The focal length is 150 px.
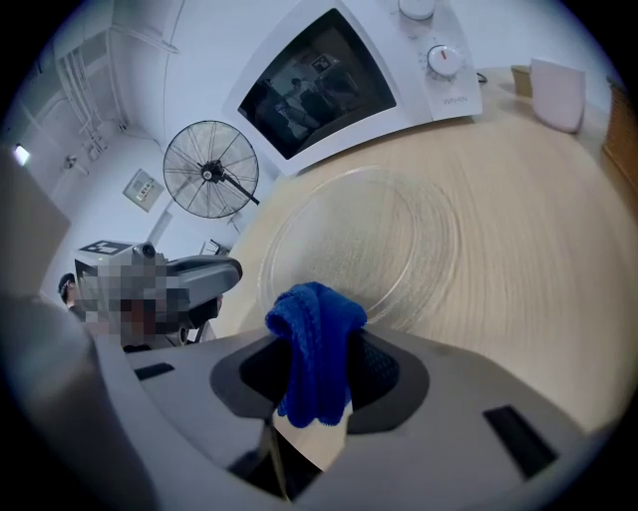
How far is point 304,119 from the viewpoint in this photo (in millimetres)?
233

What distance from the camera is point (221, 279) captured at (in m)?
0.122

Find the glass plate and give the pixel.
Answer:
[383, 234]

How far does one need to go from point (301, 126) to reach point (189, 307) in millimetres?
339

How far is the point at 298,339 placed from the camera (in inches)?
2.89

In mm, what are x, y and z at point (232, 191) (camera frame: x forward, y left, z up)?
(1177, 788, 528)

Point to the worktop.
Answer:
[537,259]

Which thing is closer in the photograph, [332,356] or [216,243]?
[332,356]

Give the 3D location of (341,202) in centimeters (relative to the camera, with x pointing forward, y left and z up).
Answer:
(20.4, -2.7, 6.8)

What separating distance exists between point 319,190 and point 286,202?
4.13 inches

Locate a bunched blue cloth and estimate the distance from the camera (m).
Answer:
[314,329], 0.079 m

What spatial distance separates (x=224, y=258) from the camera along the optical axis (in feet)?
0.460

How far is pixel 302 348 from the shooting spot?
73 mm

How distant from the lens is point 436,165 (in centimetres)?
13.8

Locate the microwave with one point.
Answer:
(329, 85)

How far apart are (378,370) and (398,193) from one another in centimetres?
16.4

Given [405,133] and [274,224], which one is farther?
[274,224]

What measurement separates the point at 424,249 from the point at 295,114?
31.2 centimetres

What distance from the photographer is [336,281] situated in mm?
143

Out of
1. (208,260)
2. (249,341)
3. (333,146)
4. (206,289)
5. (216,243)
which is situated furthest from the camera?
(216,243)

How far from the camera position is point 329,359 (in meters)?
0.076
